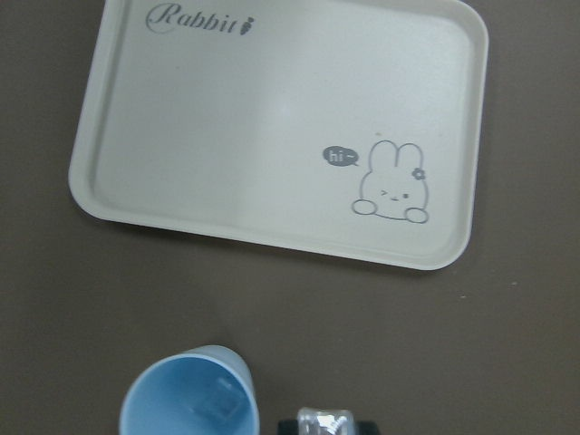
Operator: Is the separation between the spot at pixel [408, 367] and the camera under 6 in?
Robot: no
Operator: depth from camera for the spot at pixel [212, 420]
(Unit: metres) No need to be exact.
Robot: Around 0.31 m.
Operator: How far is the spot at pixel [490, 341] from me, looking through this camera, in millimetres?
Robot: The camera is 321 mm from the spot at pixel [490, 341].
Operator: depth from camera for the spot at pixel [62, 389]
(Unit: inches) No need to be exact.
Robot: It's about 12 in away.
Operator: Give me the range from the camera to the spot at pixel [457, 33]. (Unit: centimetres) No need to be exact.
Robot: The camera is 35 cm from the spot at pixel [457, 33].
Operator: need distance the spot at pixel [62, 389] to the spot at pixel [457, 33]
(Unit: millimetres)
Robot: They're about 420 mm apart.
